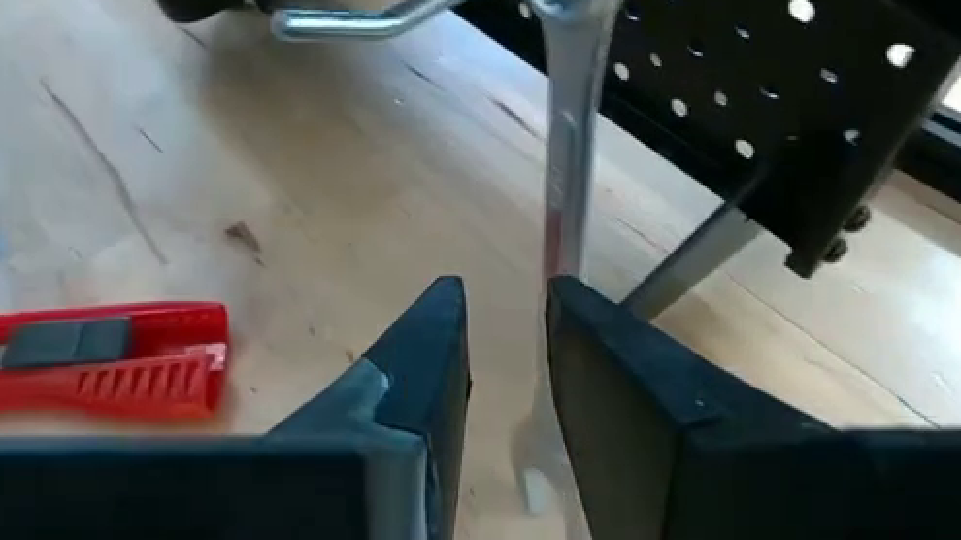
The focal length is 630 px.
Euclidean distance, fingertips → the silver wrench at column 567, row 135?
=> 3.1 cm, roughly.
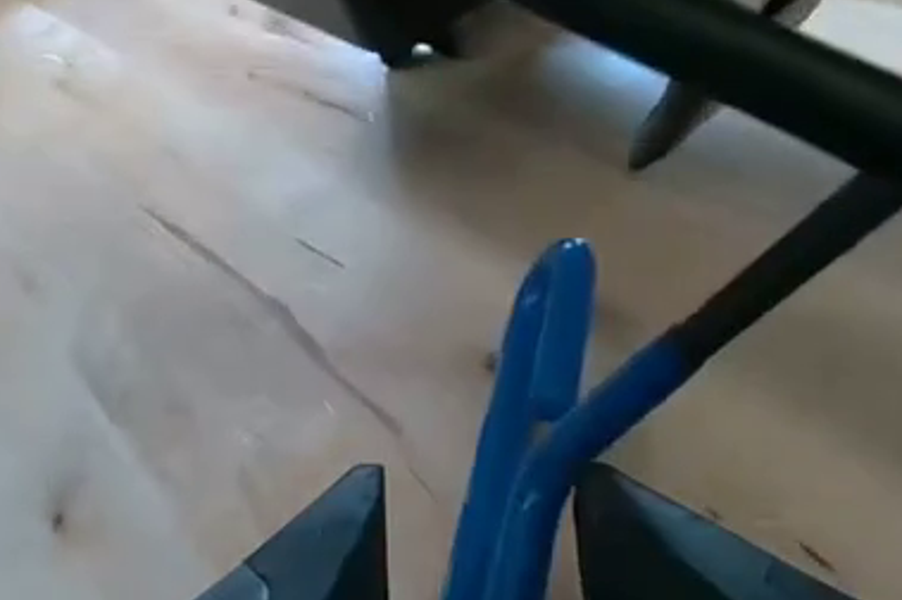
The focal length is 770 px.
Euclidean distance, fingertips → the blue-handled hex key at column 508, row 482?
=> 1.6 cm, roughly.
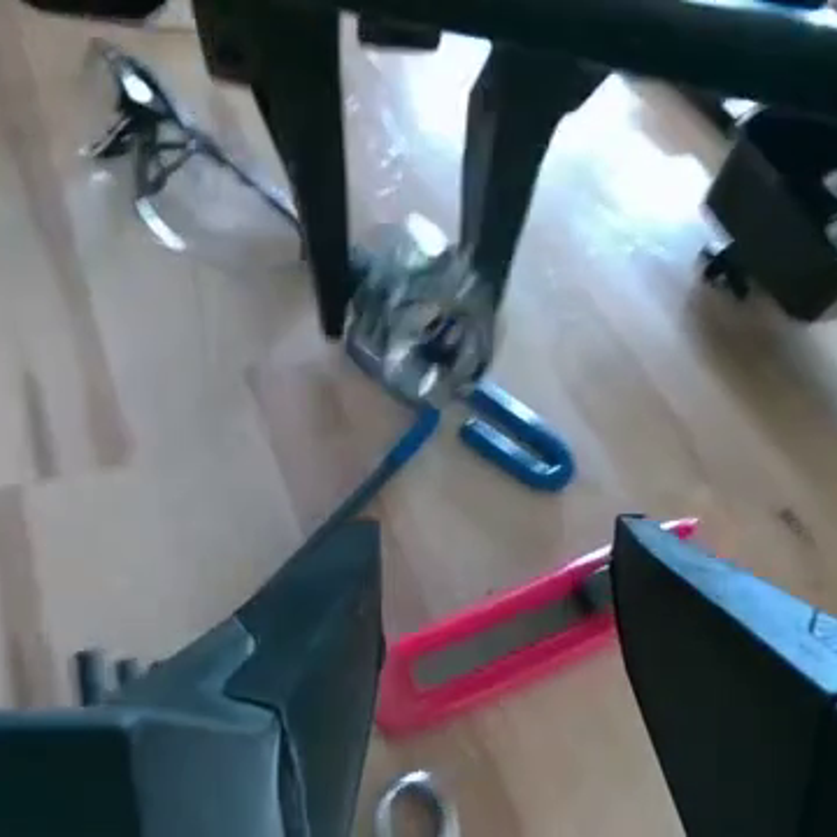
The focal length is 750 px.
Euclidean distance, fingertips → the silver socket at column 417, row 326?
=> 4.2 cm, roughly.
